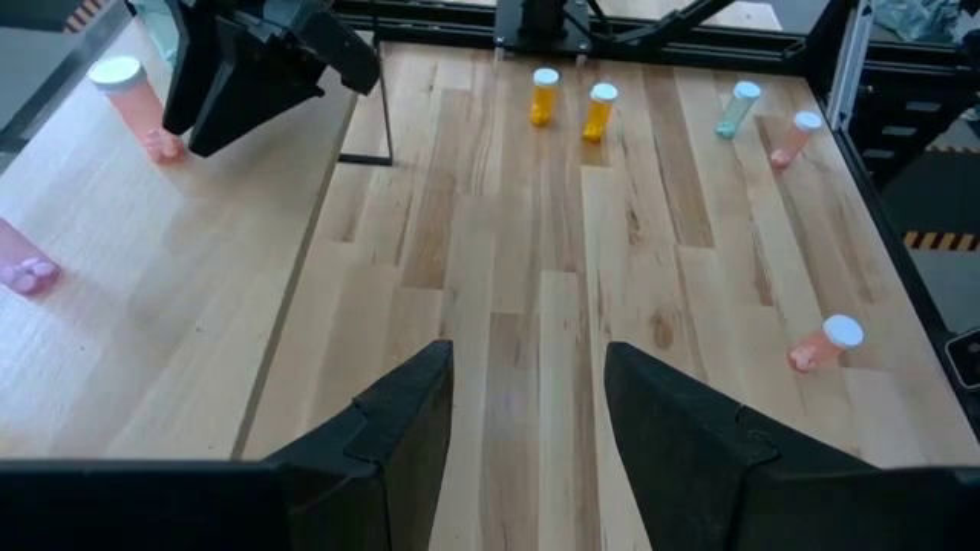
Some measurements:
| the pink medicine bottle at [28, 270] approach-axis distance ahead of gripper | 153 millimetres |
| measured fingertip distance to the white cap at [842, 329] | 382 millimetres |
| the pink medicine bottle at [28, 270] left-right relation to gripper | Left |
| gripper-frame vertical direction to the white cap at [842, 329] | Down |
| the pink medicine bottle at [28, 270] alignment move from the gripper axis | Left 261 millimetres / down 30 millimetres |
